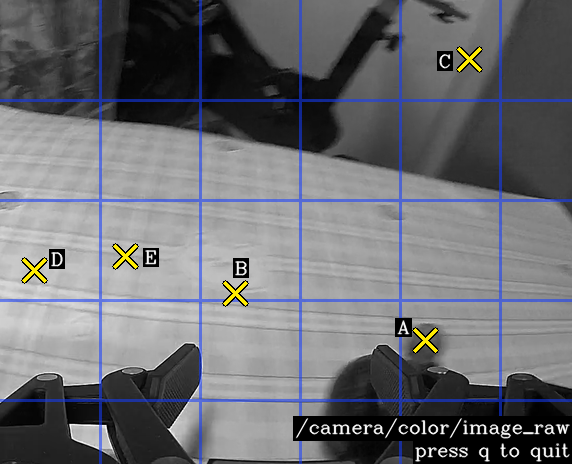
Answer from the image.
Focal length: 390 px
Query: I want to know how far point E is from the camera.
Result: Point E sits about 0.239 m away.
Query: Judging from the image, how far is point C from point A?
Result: approx 1.116 m
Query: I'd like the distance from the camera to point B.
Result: 0.240 m, roughly.
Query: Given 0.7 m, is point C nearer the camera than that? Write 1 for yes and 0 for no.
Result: 0
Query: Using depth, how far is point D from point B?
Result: 0.131 m or so.
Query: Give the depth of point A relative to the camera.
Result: Its depth is about 0.234 m.
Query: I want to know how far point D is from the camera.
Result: It's 0.209 m away.
